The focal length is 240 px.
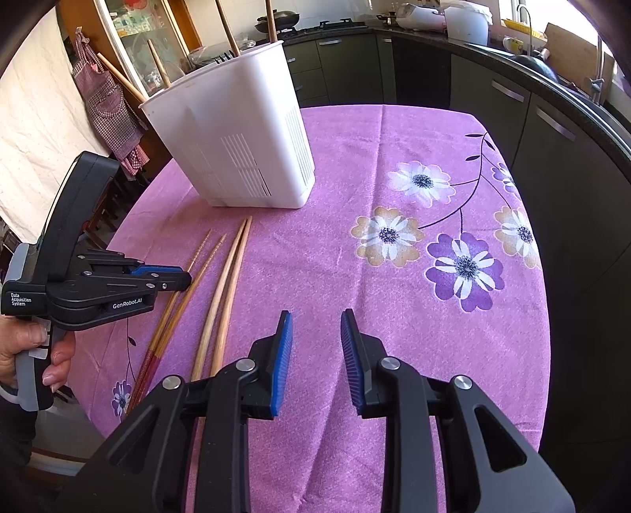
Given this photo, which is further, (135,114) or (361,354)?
(135,114)

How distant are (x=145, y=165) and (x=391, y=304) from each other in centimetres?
158.9

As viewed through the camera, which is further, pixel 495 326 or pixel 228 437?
pixel 495 326

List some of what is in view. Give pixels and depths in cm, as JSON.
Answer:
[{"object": "bench", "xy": [316, 253], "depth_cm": 20.8}]

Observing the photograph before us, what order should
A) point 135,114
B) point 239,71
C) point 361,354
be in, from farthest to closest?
1. point 135,114
2. point 239,71
3. point 361,354

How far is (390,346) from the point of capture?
153 mm

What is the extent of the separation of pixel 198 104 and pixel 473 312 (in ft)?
0.865

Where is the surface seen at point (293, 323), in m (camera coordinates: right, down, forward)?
(-0.015, 0.047, 0.178)

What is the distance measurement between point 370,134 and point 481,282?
240mm

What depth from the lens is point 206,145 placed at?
0.613ft

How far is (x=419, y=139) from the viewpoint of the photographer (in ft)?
0.895

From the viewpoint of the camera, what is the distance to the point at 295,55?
115.1 cm

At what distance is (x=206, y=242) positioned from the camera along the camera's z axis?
24.8 centimetres

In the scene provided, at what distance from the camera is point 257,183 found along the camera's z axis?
0.720 feet

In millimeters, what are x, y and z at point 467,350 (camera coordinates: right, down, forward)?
(108, 63, 137)

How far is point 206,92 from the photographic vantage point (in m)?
0.135

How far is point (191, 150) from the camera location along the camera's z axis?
0.196m

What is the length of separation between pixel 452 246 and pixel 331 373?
0.141 meters
